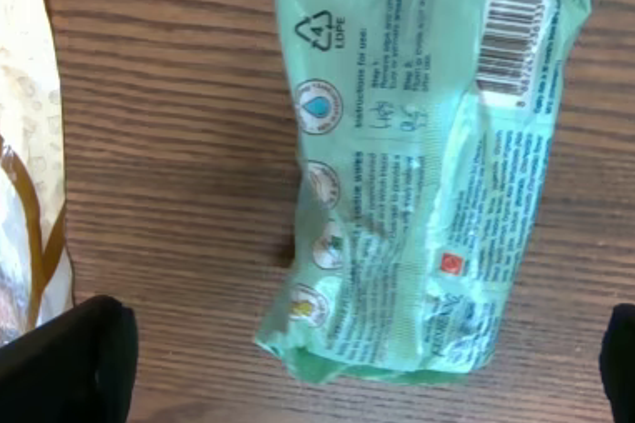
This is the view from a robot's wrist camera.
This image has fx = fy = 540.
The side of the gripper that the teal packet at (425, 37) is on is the right.
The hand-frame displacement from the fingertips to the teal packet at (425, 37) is 1.3 cm to the right, 4.4 cm up and 3.1 cm forward.
